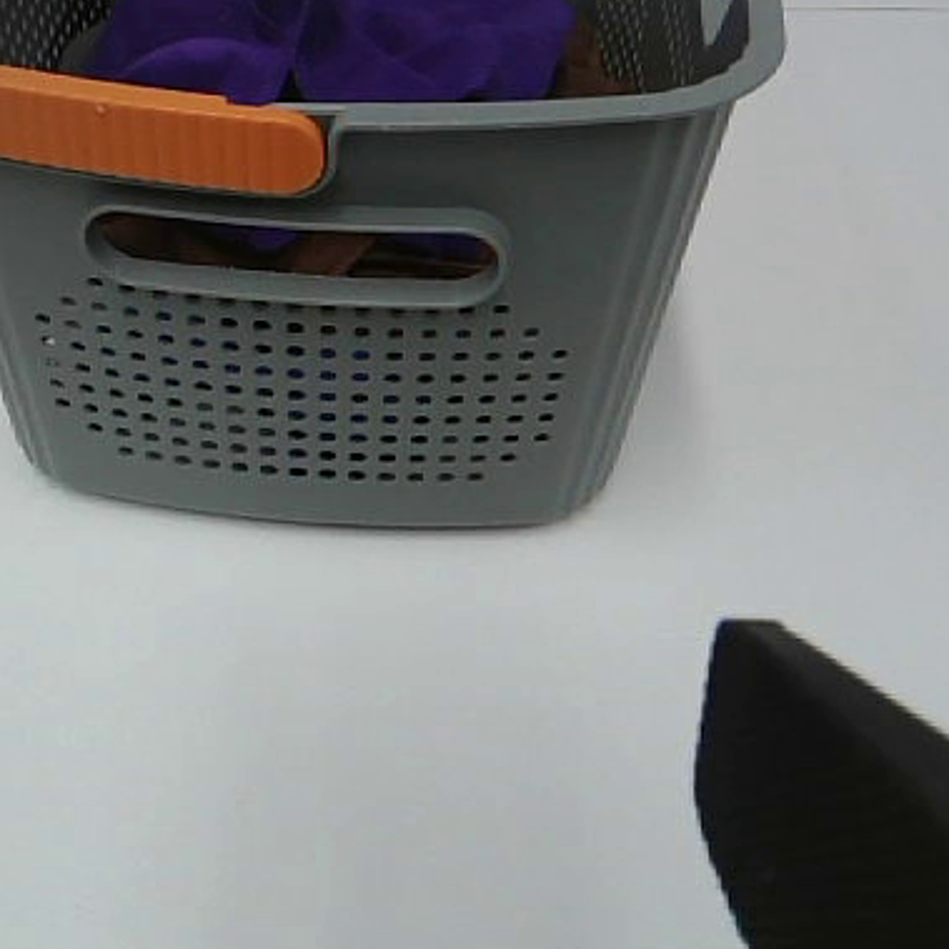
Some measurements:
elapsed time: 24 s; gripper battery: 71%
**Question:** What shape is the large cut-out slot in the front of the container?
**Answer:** It is a long, horizontal oval with rounded ends.

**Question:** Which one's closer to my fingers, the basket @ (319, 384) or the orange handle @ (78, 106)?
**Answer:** The orange handle

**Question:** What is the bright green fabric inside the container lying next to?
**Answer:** The bright fabric in the container is purple, not green, and it lies next to something brown.

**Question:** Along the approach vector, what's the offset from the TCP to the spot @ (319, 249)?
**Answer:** Roughly 10.6 inches

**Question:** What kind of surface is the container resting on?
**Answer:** It is resting on a plain, smooth white surface.

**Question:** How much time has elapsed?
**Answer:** 24 seconds

